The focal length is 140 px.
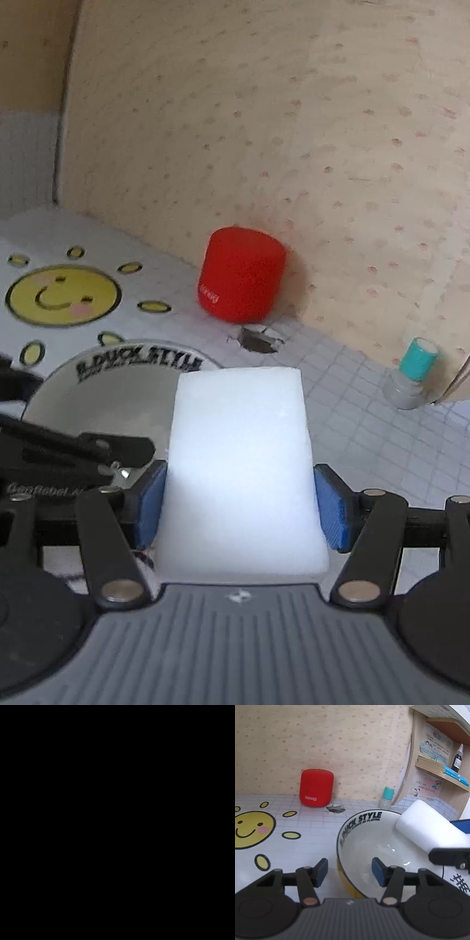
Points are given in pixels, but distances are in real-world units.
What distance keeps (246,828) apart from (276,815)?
7.0 cm

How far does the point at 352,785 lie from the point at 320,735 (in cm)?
16.3

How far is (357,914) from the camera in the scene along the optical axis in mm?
45

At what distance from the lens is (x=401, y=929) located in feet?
0.112

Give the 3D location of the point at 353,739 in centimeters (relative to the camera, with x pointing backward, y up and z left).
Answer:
(-28.4, 20.5, -0.4)

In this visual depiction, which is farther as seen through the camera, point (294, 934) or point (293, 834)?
point (293, 834)

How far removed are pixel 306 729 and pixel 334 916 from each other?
34.1 centimetres

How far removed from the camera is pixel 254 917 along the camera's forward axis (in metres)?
0.034

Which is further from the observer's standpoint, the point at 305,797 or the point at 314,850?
the point at 305,797

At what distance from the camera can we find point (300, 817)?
25.1 centimetres

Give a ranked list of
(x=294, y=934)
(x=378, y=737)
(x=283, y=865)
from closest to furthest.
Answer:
1. (x=294, y=934)
2. (x=283, y=865)
3. (x=378, y=737)

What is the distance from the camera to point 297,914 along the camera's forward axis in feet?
0.145

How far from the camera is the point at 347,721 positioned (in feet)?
0.829

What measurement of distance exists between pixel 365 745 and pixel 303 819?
0.232 metres

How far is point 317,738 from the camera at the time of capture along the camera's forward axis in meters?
0.265

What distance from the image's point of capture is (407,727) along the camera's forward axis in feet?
0.902

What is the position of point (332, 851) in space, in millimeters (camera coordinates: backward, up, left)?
(-193, -42, 29)

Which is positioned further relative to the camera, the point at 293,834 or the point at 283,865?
the point at 293,834

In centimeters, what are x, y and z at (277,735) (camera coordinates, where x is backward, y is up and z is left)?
(-23.1, 21.2, 17.7)

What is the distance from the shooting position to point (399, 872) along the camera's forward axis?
0.086 m

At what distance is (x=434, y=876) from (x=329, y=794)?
27.0 cm

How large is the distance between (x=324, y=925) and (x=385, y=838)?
0.449 ft

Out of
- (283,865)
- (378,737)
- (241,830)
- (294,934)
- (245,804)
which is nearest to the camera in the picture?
(294,934)
